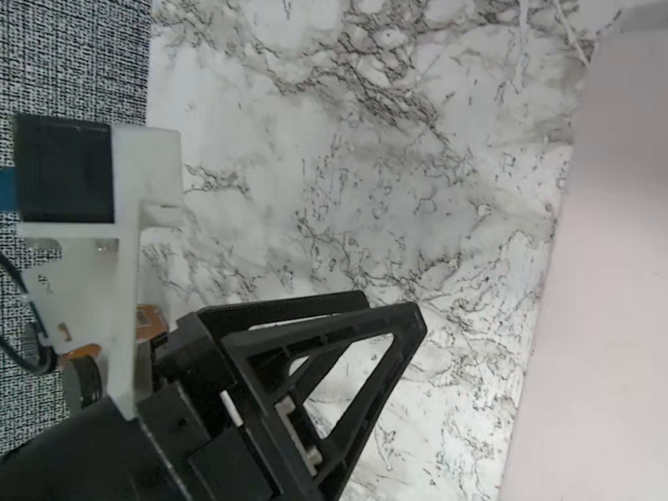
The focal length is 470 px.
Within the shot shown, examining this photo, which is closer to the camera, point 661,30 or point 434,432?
point 661,30

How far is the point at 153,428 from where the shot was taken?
0.511 ft

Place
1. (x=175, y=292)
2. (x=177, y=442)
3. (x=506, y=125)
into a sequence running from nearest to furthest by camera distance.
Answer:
(x=177, y=442) < (x=506, y=125) < (x=175, y=292)

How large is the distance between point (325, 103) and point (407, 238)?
0.387ft

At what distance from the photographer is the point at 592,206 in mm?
211

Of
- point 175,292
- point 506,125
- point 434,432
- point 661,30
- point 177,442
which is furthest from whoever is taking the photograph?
point 175,292

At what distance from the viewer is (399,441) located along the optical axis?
11.88 inches

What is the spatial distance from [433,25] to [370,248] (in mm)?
133

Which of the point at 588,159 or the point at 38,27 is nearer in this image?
the point at 588,159

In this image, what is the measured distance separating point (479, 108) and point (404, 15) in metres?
0.08

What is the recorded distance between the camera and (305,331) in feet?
0.58

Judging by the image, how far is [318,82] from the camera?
363mm

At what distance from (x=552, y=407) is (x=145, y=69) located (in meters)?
0.56

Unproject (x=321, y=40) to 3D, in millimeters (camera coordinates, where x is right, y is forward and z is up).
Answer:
(-4, 360, 138)

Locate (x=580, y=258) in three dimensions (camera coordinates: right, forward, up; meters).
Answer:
(0.120, 0.212, -0.003)

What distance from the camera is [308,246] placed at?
0.37 m

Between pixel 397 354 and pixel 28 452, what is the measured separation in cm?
12.6

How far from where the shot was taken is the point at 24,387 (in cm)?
59.2

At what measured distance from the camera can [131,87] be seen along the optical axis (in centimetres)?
59.4

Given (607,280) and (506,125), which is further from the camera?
(506,125)

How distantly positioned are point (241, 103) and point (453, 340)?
0.882 feet

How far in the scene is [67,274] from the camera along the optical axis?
18.3cm

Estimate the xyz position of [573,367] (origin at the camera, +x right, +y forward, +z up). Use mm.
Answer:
(115, 207, -52)
